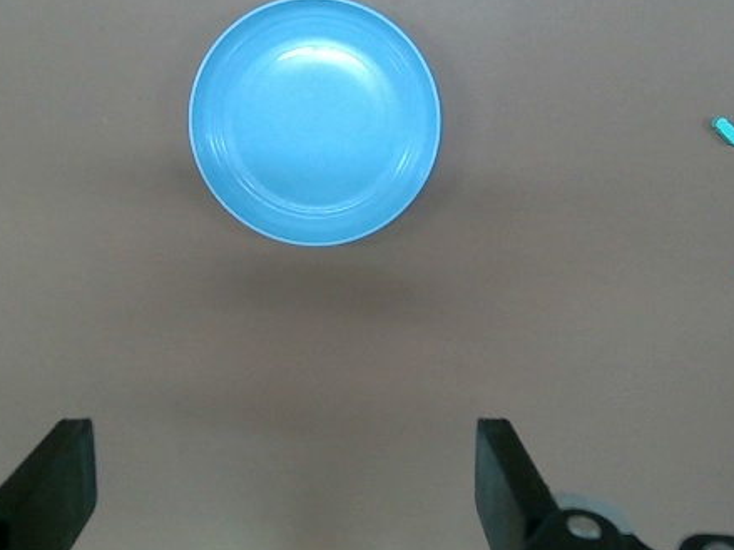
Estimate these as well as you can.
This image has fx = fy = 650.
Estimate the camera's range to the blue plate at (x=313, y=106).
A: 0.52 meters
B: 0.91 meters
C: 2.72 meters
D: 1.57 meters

A

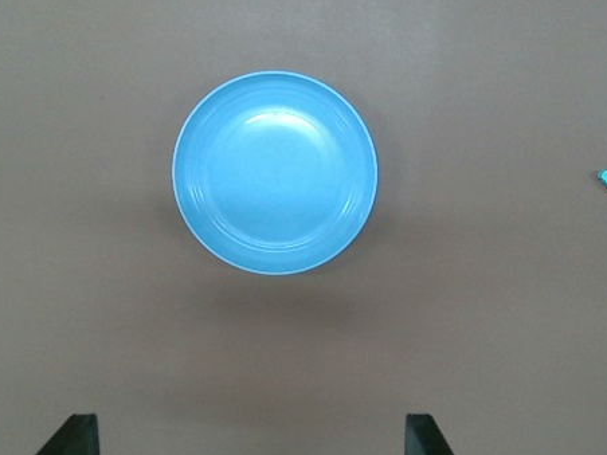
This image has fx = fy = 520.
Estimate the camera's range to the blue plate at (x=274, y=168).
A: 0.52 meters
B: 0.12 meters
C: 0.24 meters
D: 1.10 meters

A

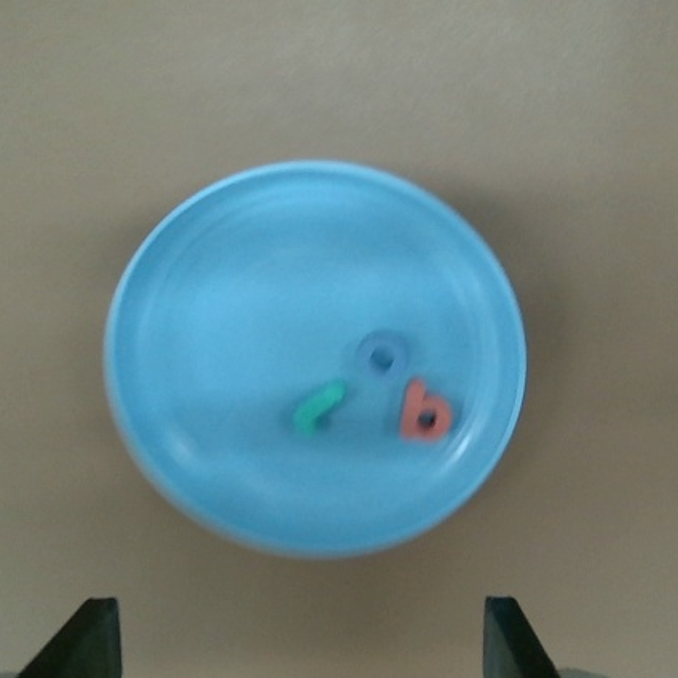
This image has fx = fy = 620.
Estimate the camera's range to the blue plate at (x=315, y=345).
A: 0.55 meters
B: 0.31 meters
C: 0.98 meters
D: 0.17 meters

B

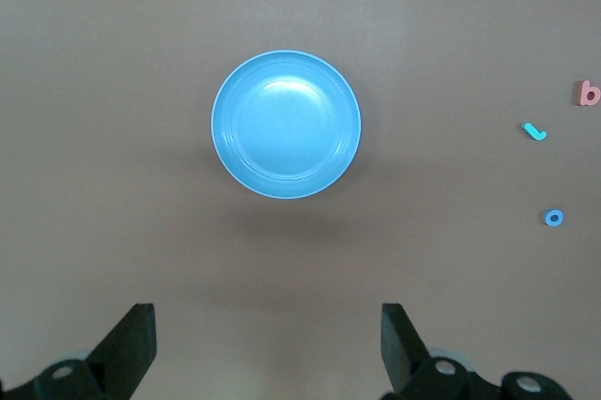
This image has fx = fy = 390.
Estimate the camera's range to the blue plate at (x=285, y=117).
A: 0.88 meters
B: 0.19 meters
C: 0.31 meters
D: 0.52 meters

D

